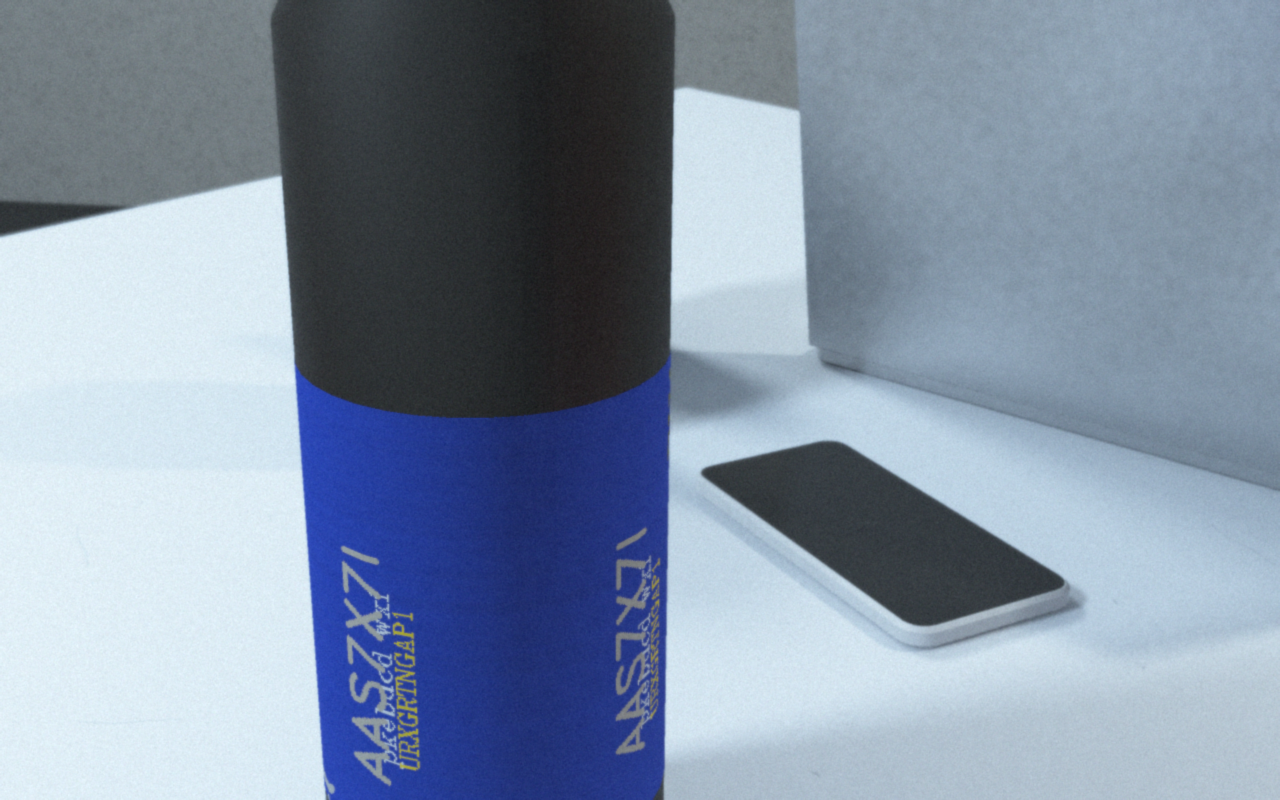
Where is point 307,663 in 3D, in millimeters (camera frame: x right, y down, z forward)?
(-109, 87, 581)

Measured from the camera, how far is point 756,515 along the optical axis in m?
0.668

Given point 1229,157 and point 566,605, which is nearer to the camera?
point 566,605

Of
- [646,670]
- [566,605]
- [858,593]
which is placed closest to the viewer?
[566,605]

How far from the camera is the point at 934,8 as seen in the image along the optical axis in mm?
718

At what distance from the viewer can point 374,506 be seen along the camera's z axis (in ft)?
1.274

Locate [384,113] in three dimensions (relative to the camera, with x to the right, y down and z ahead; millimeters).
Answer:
(-51, -57, 352)

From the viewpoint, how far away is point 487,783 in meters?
0.409

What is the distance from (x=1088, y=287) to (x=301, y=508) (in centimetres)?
33.1

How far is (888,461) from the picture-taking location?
0.735 meters

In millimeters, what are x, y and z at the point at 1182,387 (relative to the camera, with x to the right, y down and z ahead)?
(221, -5, 717)

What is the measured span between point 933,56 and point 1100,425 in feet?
0.564

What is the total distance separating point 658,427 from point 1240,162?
13.78 inches

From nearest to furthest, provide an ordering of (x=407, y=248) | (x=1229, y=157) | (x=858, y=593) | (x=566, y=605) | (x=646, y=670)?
(x=407, y=248) < (x=566, y=605) < (x=646, y=670) < (x=858, y=593) < (x=1229, y=157)

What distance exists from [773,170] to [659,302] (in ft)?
2.605

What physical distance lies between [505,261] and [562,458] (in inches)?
1.86

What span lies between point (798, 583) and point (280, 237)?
1.633 ft

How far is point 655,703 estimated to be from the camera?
0.434m

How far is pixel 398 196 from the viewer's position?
358mm

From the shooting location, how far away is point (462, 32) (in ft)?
1.133

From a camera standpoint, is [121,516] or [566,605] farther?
[121,516]

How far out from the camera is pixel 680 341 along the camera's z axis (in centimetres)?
86.7

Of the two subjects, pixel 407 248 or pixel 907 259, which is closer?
pixel 407 248
